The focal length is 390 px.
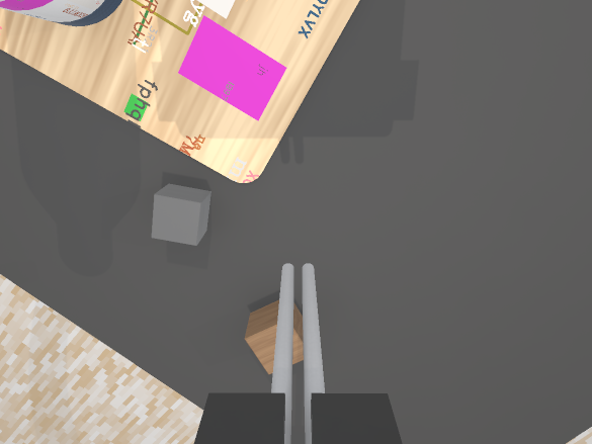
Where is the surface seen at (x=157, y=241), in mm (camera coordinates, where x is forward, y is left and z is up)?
(244, 87, -12)

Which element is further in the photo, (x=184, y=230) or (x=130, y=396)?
(x=130, y=396)

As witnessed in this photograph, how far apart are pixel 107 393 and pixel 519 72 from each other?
1.62m

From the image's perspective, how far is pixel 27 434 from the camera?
1.49 m

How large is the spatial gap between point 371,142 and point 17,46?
0.20m

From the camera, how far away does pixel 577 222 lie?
23.6 cm

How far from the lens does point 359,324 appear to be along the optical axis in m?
0.26

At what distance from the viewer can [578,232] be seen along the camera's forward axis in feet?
0.78

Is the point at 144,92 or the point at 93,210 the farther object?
the point at 93,210

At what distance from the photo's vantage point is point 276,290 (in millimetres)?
254

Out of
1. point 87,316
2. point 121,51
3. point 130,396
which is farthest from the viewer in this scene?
point 130,396

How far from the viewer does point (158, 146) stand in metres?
0.23

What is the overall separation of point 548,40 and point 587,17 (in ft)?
0.07

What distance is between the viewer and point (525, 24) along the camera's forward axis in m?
0.20

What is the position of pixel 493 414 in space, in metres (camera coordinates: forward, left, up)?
(0.285, -0.144, -0.141)

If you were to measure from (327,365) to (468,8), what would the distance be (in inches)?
9.06

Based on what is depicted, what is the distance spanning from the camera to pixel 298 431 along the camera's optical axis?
29.2 cm
